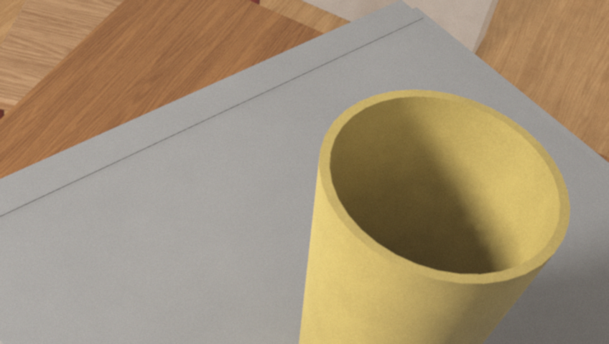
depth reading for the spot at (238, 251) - 15.6 inches
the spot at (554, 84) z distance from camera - 109.6 inches
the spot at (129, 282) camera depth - 14.9 inches
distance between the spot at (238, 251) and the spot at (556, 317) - 4.9 inches
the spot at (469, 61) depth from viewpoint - 19.5 inches
